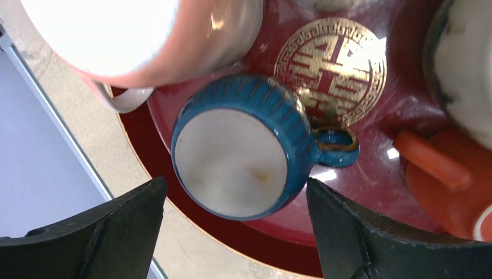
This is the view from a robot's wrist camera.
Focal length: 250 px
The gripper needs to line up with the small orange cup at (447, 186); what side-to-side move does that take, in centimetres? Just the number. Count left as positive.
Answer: -11.2
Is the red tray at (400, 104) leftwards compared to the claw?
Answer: no
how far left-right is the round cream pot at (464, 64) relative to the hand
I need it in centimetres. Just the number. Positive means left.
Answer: -8.8
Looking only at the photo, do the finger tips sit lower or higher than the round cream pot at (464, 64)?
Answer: lower
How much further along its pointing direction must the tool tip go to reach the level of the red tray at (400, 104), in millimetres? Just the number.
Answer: 40
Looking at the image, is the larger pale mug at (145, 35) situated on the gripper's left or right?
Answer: left
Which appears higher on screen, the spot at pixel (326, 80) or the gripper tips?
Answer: the spot at pixel (326, 80)
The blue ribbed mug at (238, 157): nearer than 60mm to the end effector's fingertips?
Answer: yes
